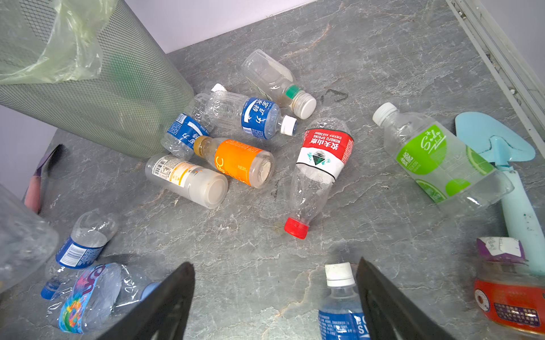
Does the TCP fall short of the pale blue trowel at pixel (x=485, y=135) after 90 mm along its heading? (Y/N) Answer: Y
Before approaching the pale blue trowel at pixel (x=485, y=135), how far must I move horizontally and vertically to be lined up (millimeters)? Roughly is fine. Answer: right 273 mm and up 7 mm
